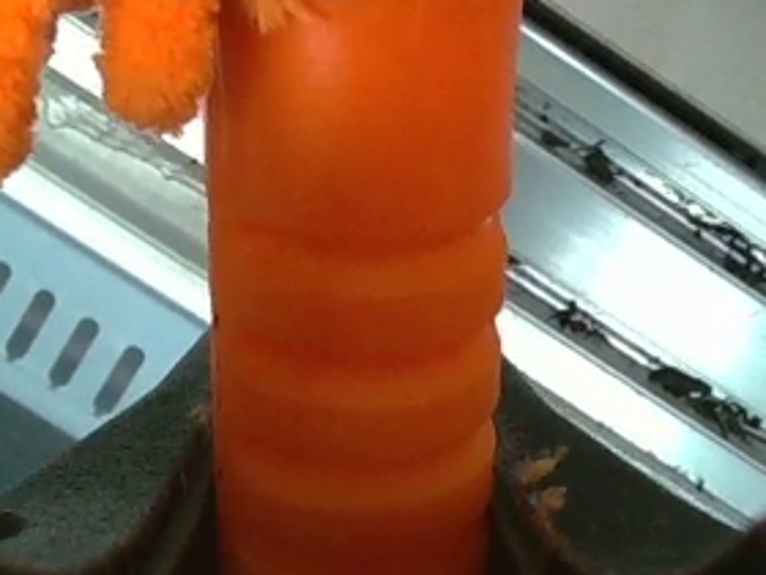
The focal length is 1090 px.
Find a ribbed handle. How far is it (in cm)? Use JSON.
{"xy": [357, 119], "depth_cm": 7.6}
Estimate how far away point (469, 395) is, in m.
0.086
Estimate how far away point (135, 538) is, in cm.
7.1
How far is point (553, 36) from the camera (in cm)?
21.2
